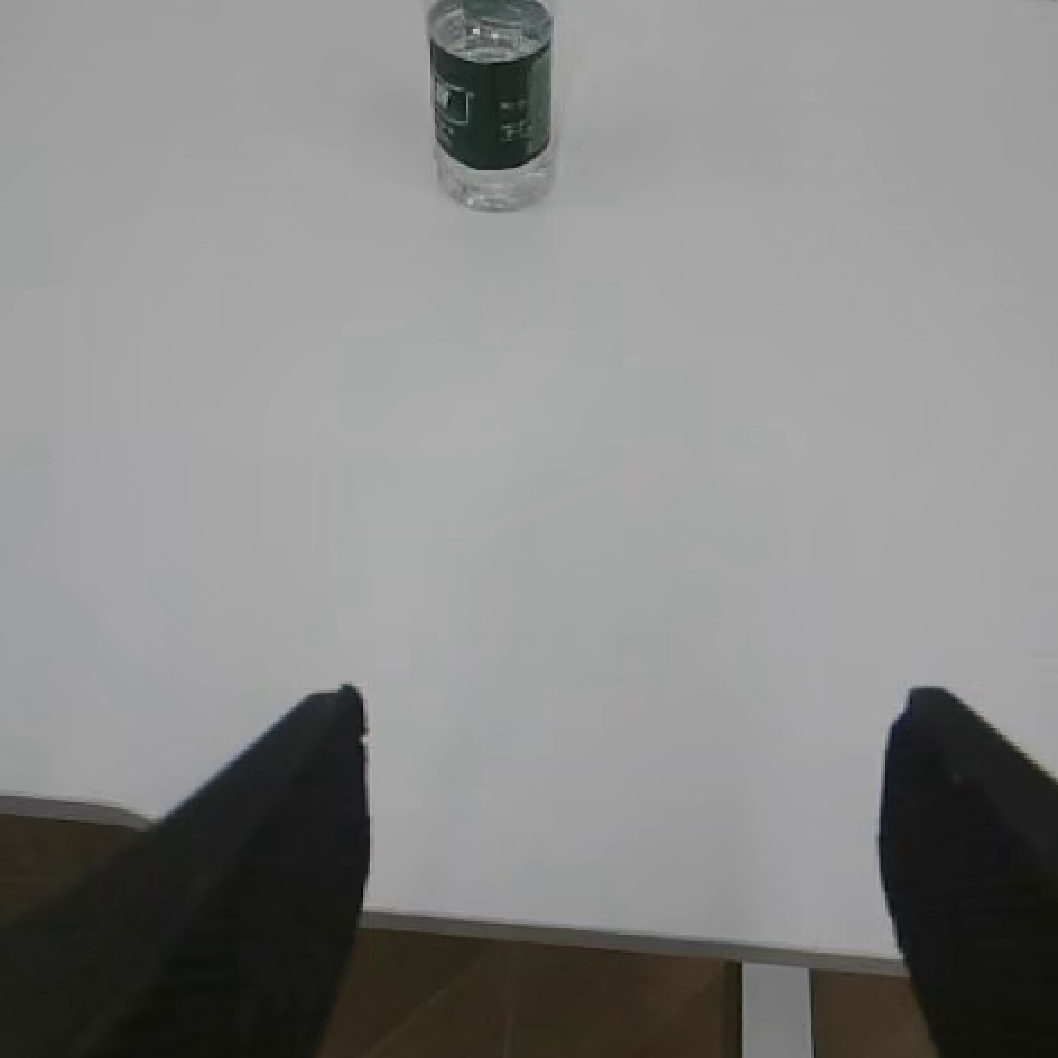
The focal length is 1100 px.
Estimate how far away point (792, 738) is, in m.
0.37
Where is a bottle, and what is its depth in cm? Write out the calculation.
Position in the image: (487, 43)
Edge pixels: (433, 105), (550, 105)
Apparent size = 550 − 433 = 117 px
Actual size ≈ 5.3 cm
Distance from the camera = focal length × actual size / apparent size = 1100 × 5.3 / 117 = 49.8 cm
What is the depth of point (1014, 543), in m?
0.43
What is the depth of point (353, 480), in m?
0.43
